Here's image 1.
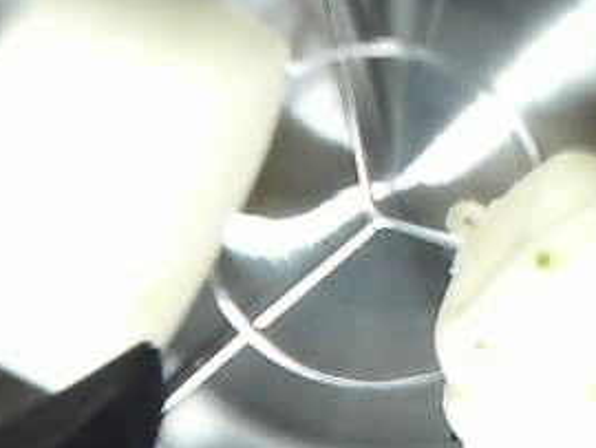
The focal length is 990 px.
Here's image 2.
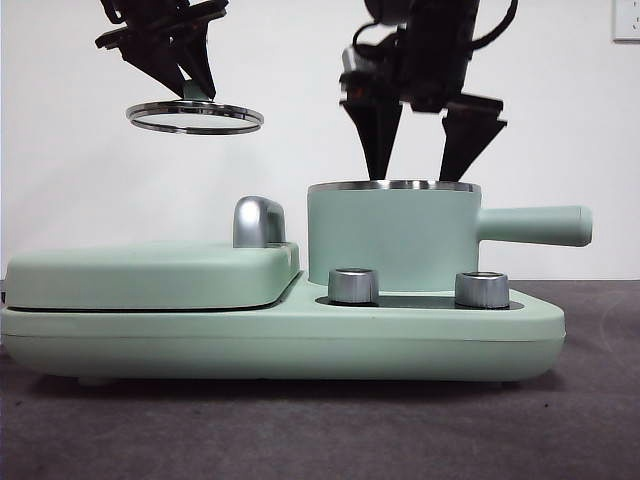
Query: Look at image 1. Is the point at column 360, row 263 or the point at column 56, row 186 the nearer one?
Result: The point at column 56, row 186.
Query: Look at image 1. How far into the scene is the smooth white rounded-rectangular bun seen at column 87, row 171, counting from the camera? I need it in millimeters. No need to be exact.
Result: I'd say 131 mm.
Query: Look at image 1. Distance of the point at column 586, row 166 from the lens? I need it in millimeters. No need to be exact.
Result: 141 mm from the camera.
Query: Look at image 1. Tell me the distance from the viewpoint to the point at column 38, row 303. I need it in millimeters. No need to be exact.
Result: 139 mm.
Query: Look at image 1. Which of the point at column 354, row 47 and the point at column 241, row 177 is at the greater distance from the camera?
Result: the point at column 354, row 47
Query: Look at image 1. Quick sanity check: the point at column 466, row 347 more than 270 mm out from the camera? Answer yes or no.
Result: no
